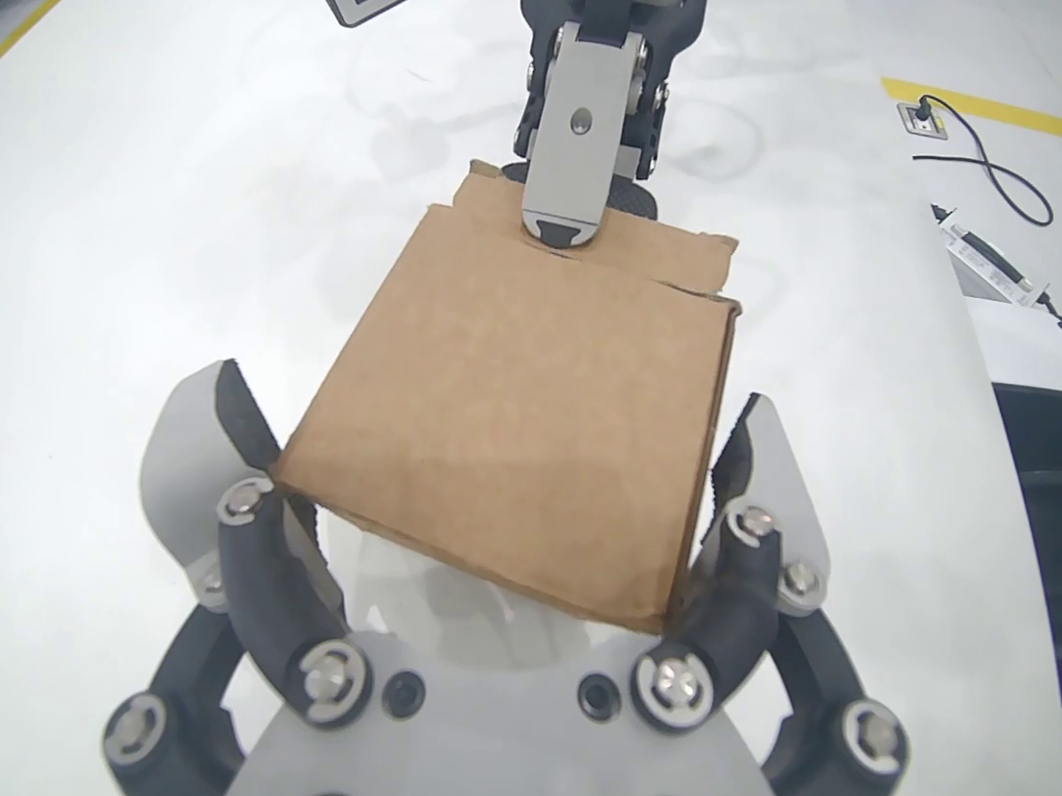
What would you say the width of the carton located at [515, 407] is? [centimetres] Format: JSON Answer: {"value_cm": 8.3}
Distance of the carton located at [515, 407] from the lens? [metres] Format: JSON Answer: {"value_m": 0.097}
